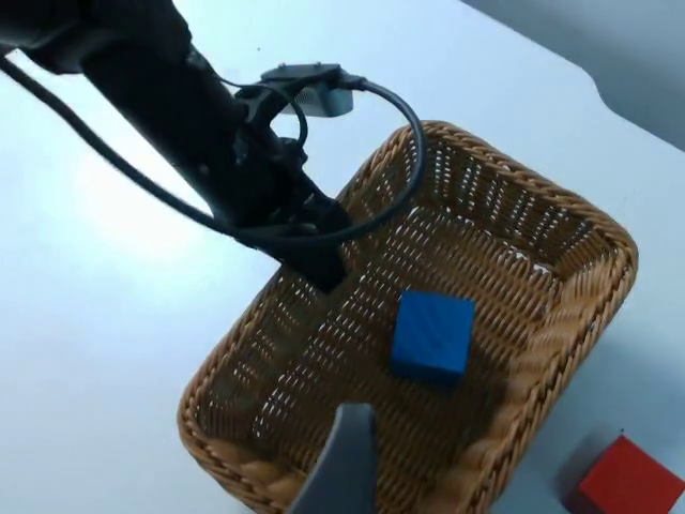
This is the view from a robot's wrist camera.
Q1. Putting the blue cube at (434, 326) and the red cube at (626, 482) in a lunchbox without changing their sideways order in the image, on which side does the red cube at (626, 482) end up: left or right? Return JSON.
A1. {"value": "right"}

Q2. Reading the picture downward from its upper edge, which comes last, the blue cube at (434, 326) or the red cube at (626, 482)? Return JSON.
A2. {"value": "the red cube"}

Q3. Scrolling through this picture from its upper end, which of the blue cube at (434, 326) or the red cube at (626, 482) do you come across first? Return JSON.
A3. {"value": "the blue cube"}

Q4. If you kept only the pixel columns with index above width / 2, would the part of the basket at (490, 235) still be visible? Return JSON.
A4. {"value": "yes"}

